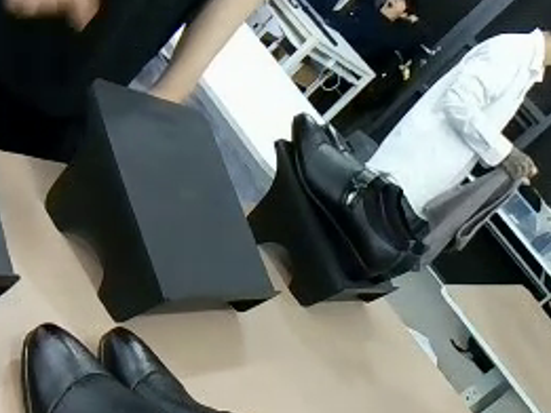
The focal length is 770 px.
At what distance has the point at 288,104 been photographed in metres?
1.815

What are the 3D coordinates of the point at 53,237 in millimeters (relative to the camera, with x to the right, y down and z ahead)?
(-222, 28, 744)

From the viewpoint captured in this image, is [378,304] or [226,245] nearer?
[226,245]

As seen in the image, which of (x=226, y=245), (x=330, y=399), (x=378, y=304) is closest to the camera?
(x=226, y=245)

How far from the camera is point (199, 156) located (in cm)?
88.3

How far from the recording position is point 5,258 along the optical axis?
0.553m

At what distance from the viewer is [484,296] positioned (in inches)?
94.96

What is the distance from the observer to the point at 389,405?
40.20 inches

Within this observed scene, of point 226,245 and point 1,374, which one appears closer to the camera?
point 1,374

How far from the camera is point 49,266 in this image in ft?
2.314

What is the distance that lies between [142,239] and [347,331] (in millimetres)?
478

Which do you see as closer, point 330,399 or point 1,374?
point 1,374

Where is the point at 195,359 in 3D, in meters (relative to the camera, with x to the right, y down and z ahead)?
(-0.084, 0.154, 0.770)

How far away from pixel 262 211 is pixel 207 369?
37.8 cm

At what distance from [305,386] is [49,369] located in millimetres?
410

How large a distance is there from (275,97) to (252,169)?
37.5cm

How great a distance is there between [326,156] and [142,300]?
1.608ft

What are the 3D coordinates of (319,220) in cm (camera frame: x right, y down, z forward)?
(6.2, 1.9, 108.2)

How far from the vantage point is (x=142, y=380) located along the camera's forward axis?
2.009ft

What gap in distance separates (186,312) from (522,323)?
195.8cm

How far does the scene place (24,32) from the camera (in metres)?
0.832

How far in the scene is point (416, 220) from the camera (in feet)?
3.928

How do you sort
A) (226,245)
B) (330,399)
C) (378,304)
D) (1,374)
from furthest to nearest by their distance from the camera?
(378,304), (330,399), (226,245), (1,374)
